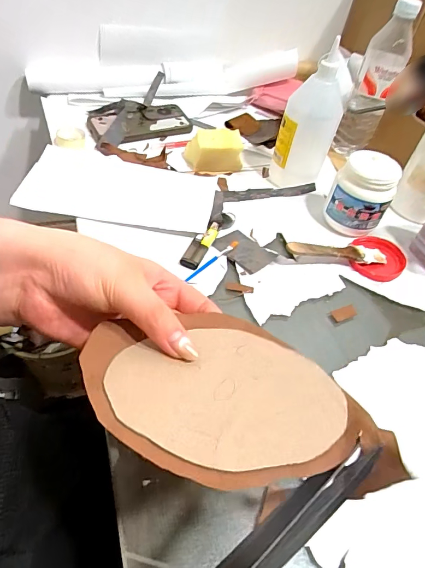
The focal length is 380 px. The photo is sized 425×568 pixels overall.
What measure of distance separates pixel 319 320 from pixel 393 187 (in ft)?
0.638

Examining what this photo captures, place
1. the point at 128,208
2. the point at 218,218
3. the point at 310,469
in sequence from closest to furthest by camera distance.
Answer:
the point at 310,469, the point at 218,218, the point at 128,208

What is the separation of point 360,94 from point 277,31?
30.4cm

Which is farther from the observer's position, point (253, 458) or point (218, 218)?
point (218, 218)

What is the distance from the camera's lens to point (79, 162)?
0.556m

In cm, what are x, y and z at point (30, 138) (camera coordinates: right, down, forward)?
(-36.1, -29.0, 75.8)

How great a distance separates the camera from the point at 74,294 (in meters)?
0.237

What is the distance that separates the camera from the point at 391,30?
21.03 inches

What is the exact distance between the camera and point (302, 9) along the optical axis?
0.715 meters

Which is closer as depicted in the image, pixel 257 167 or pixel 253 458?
pixel 253 458

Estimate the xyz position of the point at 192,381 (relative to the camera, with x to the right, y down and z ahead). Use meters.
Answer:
(-0.011, 0.054, 0.215)

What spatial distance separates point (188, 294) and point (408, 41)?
0.523m

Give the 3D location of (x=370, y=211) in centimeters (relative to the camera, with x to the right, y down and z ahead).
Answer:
(20.0, -9.1, 48.3)

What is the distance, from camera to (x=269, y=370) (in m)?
0.226

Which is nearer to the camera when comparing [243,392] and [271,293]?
[243,392]

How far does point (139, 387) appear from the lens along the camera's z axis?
0.211 meters

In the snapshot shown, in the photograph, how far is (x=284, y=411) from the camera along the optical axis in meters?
0.204

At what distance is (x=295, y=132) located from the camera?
510 millimetres

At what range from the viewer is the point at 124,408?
20.0cm

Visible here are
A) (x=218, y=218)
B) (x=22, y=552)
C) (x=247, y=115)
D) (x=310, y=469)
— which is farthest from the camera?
(x=247, y=115)

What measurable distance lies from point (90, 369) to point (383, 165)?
44.0 cm

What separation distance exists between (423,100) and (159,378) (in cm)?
68.5

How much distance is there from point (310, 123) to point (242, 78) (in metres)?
0.282
